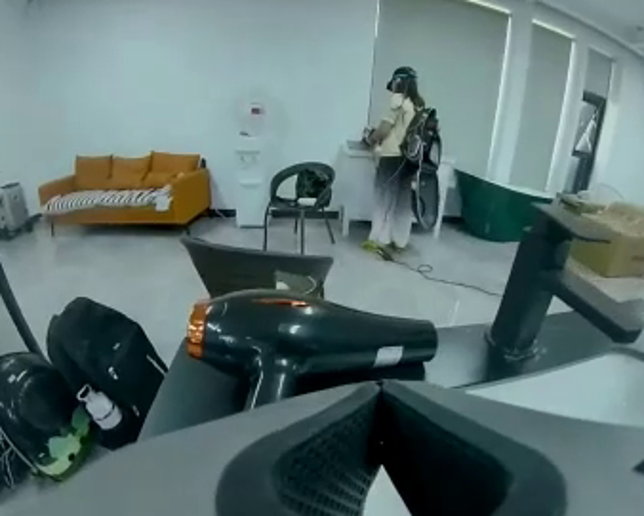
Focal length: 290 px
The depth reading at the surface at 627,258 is 5.7 feet.
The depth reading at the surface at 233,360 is 0.8 feet.
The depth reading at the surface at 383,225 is 7.3 feet.
